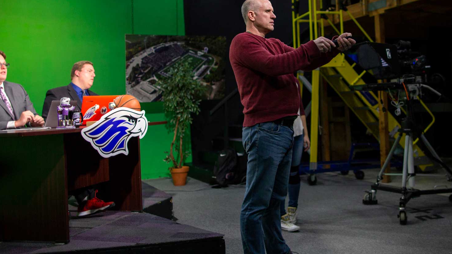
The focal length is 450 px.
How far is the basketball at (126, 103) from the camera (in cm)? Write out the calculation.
Edge pixels: (112, 102), (140, 104)
Physical span ≈ 19.2 cm
Span in the image = √((140 − 112)² + (104 − 102)²) = 28 px
Distance from the camera = focal length × physical span / span in the image = 450 × 19.2 / 28 = 308.6 cm
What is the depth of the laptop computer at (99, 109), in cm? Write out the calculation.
Edge pixels: (83, 96), (118, 96)
Physical span ≈ 23.9 cm
Span in the image = 118 − 83 = 35 px
Distance from the camera = focal length × physical span / span in the image = 450 × 23.9 / 35 = 307.3 cm
